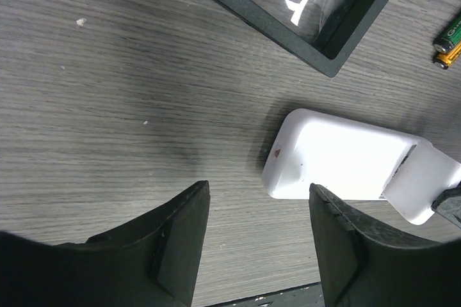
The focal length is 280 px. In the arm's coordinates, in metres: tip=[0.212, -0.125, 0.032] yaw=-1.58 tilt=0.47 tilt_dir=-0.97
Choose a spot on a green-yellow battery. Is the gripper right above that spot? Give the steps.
Green-yellow battery: at (460, 30)
Where the gripper would land: (244, 166)
Gap right in the picture ≈ 0.127 m
Gap up in the picture ≈ 0.070 m
Picture right, in the arm's axes = (cos(yaw), sin(yaw)) = (cos(-1.58), sin(-1.58)) = (-0.009, -1.000)
Picture up, in the arm's axes = (-sin(yaw), cos(yaw)) = (1.000, -0.009)
Move = gap right × picture right + gap up × picture up = 0.127 × (-0.009, -1.000) + 0.070 × (1.000, -0.009) = (0.069, -0.128) m
Goal = tip + move = (0.212, -0.125) + (0.069, -0.128) = (0.281, -0.253) m
Length of the move = √(0.069² + (-0.128)²) = 0.145 m
Lined up (within 0.02 m)? 0.145 ≥ 0.02, so no
